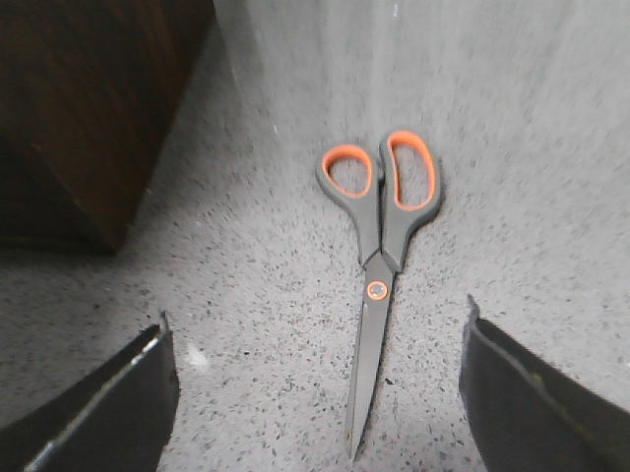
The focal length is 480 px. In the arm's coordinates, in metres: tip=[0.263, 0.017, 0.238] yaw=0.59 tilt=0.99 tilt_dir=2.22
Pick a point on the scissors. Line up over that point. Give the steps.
Scissors: pixel (384, 243)
Spot straight below the gripper: (349, 457)
Gap right in the image ≈ 0.027 m
Gap up in the image ≈ 0.106 m
Image right, in the arm's axes = (cos(yaw), sin(yaw)) = (cos(0.59), sin(0.59)) = (0.831, 0.556)
Image up, in the arm's axes = (-sin(yaw), cos(yaw)) = (-0.556, 0.831)
Move = gap right × image right + gap up × image up = 0.027 × (0.831, 0.556) + 0.106 × (-0.556, 0.831) = (-0.036, 0.103) m
Goal = tip + move = (0.263, 0.017) + (-0.036, 0.103) = (0.227, 0.120) m
Length of the move = √((-0.036)² + 0.103²) = 0.109 m
Lined up before the move (within 0.02 m)? 0.109 ≥ 0.02, so no
